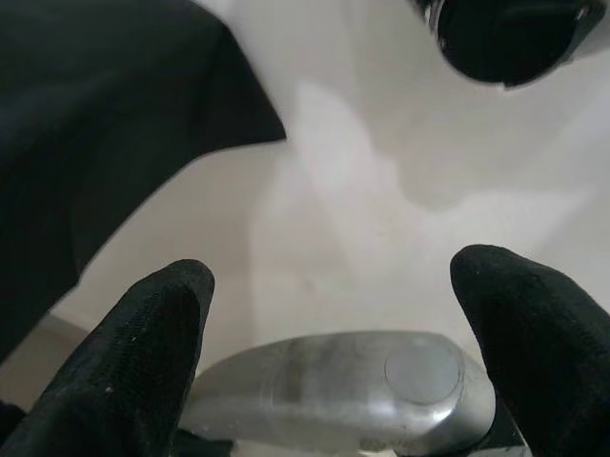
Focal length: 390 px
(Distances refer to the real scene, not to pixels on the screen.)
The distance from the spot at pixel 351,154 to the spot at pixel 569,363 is 13 in.
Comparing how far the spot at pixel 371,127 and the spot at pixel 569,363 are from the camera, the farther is the spot at pixel 371,127.
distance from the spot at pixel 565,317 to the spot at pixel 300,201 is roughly 15 in
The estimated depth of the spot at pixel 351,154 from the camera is 15 in.
